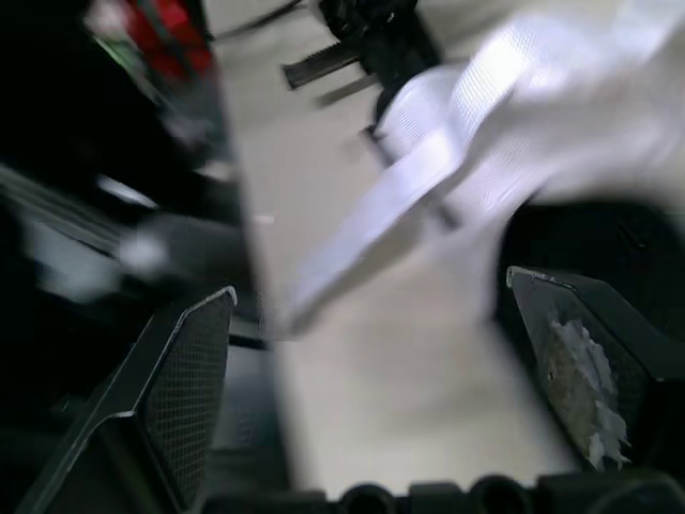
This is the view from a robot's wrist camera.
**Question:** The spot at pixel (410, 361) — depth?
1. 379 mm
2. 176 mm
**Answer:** 2

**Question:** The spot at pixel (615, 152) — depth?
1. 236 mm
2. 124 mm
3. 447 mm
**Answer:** 2

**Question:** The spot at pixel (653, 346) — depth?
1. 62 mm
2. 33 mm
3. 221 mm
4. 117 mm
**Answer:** 1

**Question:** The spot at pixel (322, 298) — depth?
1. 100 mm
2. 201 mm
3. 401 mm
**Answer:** 2

